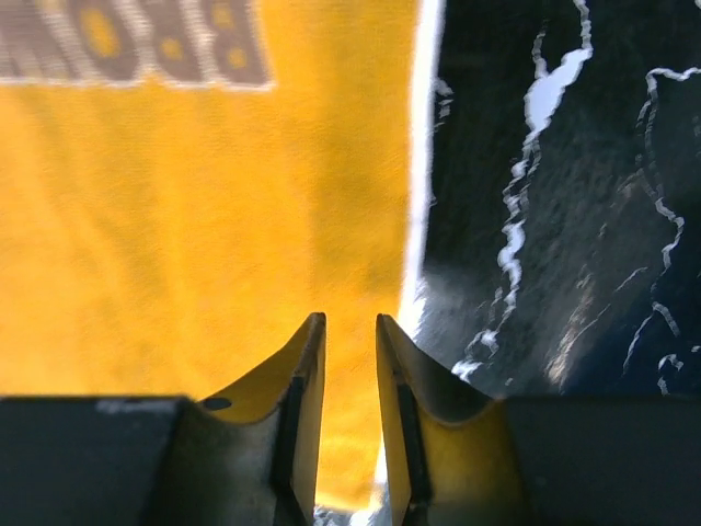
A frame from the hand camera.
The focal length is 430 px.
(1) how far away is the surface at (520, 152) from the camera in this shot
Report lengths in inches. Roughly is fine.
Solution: About 6 in.
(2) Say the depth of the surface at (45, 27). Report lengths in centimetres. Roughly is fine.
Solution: That's 16 cm.
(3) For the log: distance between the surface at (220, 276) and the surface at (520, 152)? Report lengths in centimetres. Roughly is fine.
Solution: Somewhere around 13 cm.
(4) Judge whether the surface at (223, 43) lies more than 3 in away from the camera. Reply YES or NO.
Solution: YES.
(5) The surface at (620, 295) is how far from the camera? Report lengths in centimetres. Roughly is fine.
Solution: Approximately 17 cm.
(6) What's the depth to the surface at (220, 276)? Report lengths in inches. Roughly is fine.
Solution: Roughly 7 in from the viewpoint.
